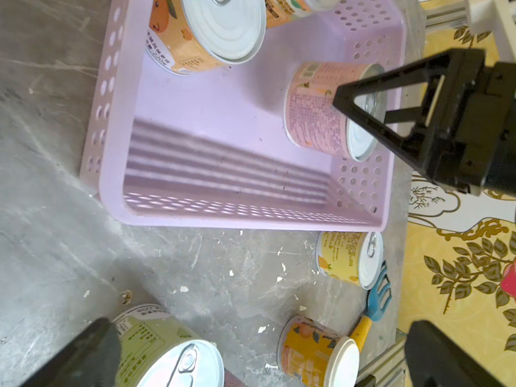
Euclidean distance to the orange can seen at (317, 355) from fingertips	11.3 inches
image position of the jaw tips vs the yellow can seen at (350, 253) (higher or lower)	Lower
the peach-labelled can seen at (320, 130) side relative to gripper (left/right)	Right
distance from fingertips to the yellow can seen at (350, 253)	12.5 inches
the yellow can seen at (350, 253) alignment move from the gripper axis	Right: 4.7 inches, down: 7.0 inches
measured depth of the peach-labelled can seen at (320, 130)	9.9 inches
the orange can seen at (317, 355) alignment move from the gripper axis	Right: 2.6 inches, down: 9.4 inches
